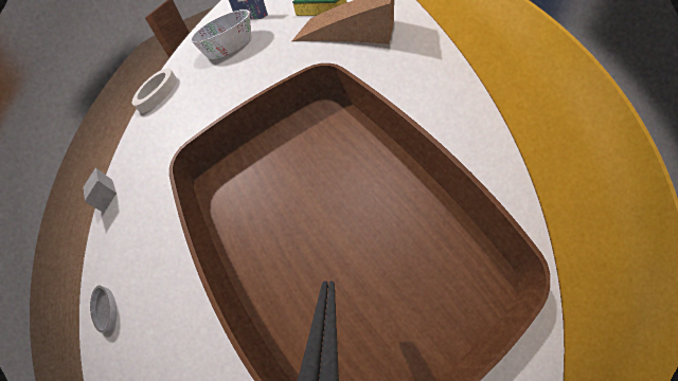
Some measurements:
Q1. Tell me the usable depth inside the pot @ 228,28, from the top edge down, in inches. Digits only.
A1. 2.0

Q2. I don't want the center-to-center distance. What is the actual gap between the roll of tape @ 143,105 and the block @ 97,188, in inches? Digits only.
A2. 5.8

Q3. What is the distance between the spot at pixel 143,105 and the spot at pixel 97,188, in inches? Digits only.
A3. 7.2

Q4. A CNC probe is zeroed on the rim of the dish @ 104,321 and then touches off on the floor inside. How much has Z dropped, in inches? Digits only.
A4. 0.3

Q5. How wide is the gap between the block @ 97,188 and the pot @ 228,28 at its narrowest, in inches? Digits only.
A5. 11.0

